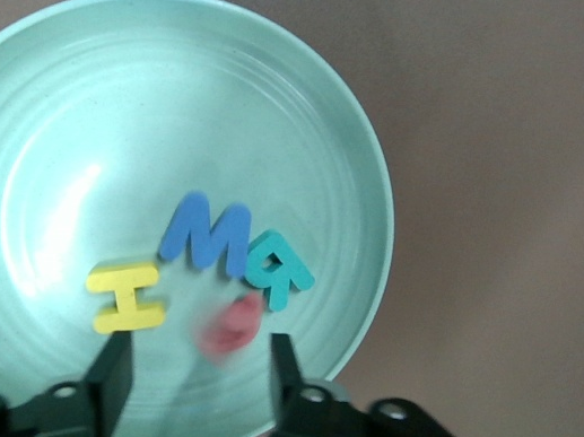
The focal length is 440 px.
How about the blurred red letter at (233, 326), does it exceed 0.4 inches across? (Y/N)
Y
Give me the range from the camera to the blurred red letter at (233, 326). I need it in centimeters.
21 centimeters
